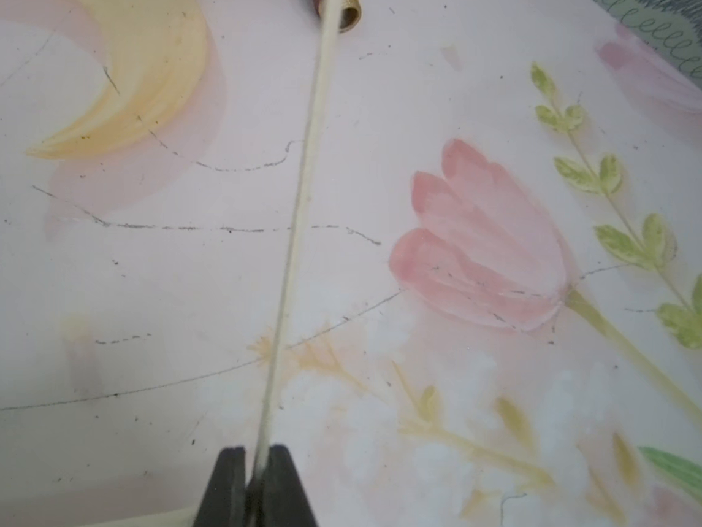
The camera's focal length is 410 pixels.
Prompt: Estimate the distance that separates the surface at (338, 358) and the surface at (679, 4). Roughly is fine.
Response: 0.44 m.

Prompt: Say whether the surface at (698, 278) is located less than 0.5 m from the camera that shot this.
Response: Yes.

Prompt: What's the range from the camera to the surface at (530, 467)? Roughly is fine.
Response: 0.21 m.

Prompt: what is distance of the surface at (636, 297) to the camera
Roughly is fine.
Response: 0.28 m.

